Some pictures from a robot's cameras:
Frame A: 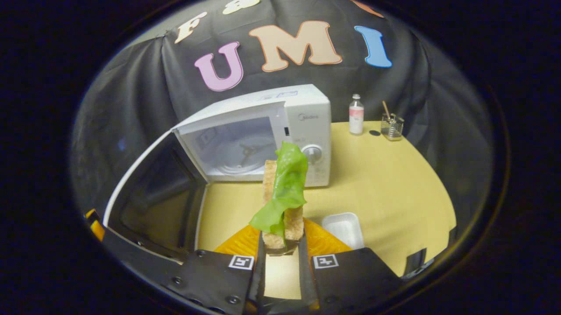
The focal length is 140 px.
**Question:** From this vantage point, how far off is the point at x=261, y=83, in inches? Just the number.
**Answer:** 21.5

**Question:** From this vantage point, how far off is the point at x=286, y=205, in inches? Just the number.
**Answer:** 4.3

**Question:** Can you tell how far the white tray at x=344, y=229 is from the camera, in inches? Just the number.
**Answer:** 10.1

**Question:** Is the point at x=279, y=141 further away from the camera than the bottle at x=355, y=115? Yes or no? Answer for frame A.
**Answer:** no

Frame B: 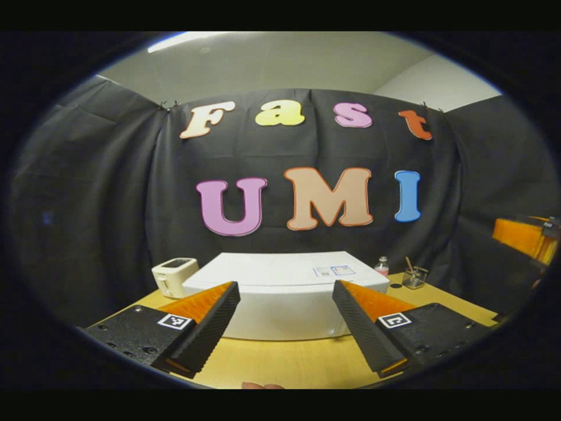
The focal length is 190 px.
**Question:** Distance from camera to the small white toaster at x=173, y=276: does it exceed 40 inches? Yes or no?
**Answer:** no

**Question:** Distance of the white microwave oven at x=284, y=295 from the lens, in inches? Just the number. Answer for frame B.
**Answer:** 11.8

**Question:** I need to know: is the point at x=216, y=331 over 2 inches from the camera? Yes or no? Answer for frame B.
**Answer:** yes

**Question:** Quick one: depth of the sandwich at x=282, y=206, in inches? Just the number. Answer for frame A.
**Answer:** 4.3

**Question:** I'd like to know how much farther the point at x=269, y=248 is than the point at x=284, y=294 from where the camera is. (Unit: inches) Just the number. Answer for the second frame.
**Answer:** 16.2

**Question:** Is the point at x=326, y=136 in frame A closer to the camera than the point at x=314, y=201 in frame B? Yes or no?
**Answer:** yes

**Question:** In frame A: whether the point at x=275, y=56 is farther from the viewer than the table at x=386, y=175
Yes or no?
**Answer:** yes

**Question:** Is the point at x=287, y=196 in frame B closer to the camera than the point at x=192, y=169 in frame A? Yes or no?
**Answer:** no

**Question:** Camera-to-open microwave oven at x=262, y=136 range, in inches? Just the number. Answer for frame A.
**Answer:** 19.3

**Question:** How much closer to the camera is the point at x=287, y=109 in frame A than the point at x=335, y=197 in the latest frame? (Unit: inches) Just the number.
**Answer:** 18.7

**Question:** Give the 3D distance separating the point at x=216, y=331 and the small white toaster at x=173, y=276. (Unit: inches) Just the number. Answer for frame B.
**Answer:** 23.3

